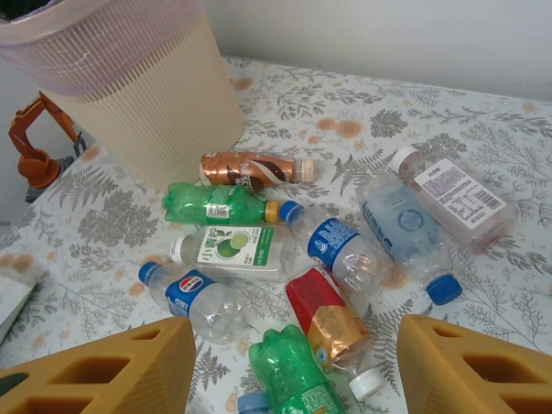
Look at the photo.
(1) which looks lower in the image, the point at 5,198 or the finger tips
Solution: In the image, the finger tips appear lower than the point at 5,198.
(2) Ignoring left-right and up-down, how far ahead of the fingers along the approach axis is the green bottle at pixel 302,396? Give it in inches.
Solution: About 5.5 in along the axis.
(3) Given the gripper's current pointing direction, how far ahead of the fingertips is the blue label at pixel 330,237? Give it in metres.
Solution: 0.277 m or so.
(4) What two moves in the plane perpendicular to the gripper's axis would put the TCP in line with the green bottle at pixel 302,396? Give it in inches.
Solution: Go 0.3 in to the right and 8.7 in down.
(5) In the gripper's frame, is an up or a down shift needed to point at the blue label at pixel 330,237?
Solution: In the gripper frame, the vertical direction toward the blue label at pixel 330,237 is down.
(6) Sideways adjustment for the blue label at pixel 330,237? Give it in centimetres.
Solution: Around 4.1 cm to the right.
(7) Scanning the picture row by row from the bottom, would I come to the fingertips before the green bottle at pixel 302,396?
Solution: No.
